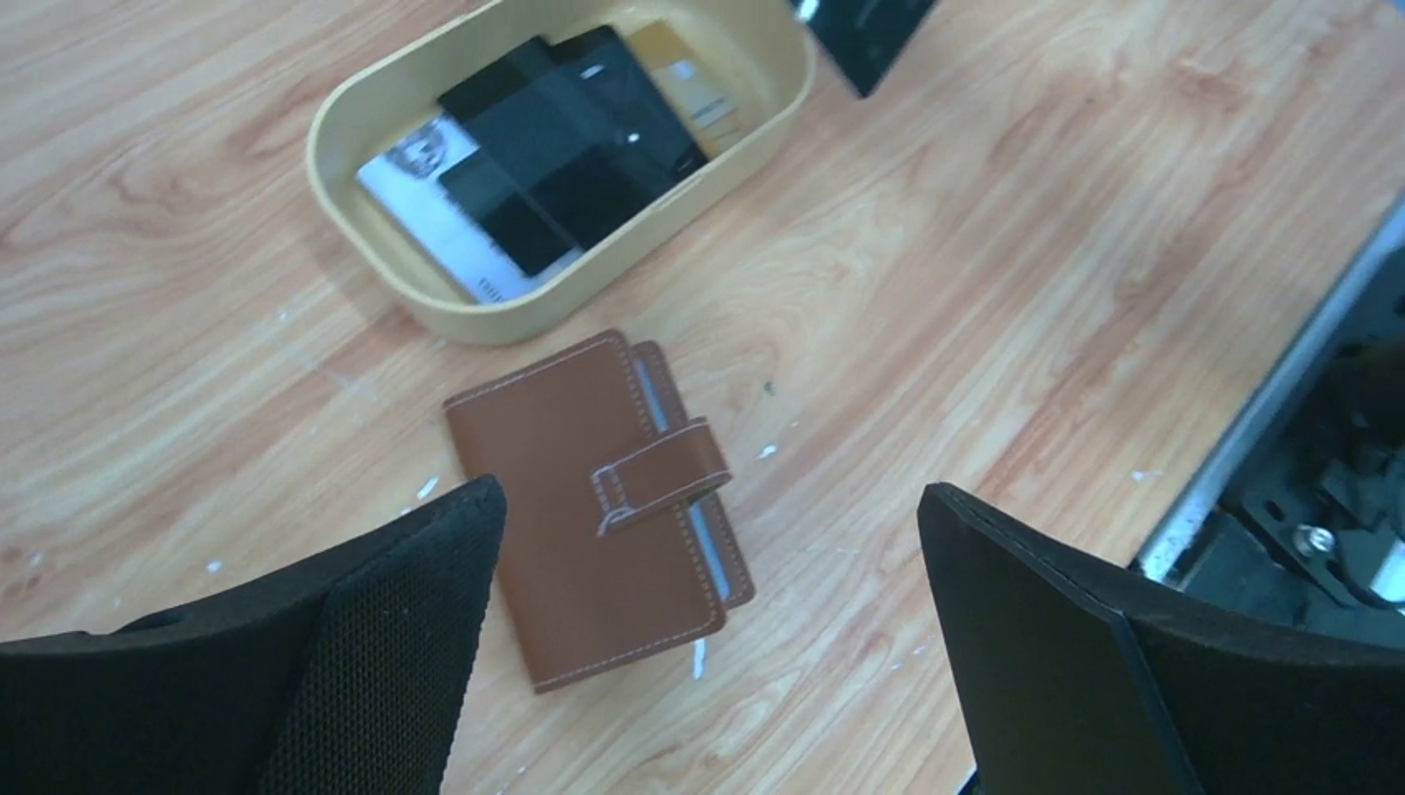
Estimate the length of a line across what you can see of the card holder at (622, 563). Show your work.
Actual size ≈ 10.2 cm
Edges: (554, 357), (656, 651)
Size in pixels = √((656 − 554)² + (651 − 357)²) = 311 px
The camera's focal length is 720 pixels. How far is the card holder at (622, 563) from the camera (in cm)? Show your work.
Depth = focal length × actual size / size in pixels = 720 × 10.2 / 311 = 23.6 cm
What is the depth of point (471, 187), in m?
0.267
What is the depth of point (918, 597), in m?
0.276
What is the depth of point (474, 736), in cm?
23.5
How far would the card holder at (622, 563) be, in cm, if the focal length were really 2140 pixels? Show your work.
Depth = focal length × actual size / size in pixels = 2140 × 10.2 / 311 = 70.2 cm
